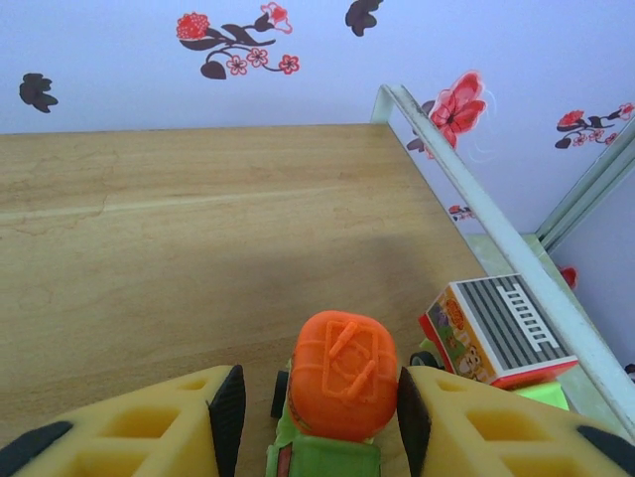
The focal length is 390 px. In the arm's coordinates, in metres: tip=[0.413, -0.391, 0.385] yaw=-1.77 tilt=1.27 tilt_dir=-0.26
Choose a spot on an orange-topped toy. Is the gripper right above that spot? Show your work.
Orange-topped toy: pixel (342, 380)
Going straight down, the gripper lands at: (322, 360)
Error right in the picture ~ 0.004 m
Error up in the picture ~ -0.007 m
Picture right, in the arm's axes = (cos(yaw), sin(yaw)) = (cos(-1.77), sin(-1.77)) = (-0.198, -0.980)
Picture up, in the arm's axes = (-sin(yaw), cos(yaw)) = (0.980, -0.198)
Move = error right * picture right + error up * picture up = 0.004 * (-0.198, -0.980) + (-0.007) * (0.980, -0.198) = (-0.008, -0.003) m
New position = tip + move = (0.413, -0.391) + (-0.008, -0.003) = (0.405, -0.394) m
Distance to move = sqrt((-0.008)**2 + (-0.003)**2) = 0.009 m
Lined up (within 0.02 m)? 0.009 < 0.02, so yes
